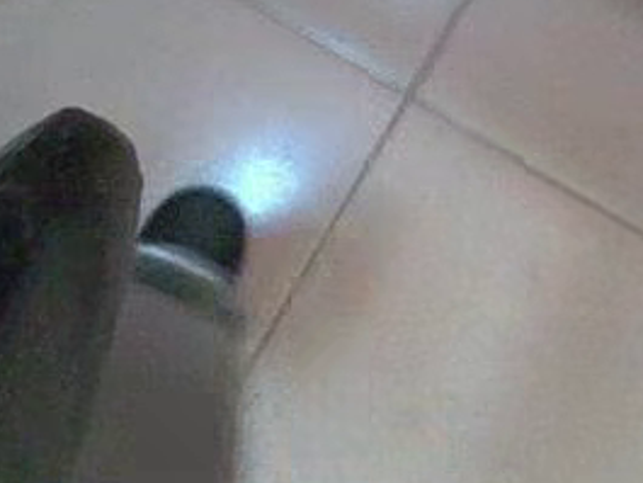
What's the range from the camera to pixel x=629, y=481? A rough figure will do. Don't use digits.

twenty-seven inches

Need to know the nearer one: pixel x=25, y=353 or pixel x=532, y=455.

pixel x=25, y=353

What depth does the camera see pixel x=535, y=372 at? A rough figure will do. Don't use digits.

twenty-six inches

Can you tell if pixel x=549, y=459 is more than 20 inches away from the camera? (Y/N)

Y

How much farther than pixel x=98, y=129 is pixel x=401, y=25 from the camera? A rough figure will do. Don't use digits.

twenty-two inches

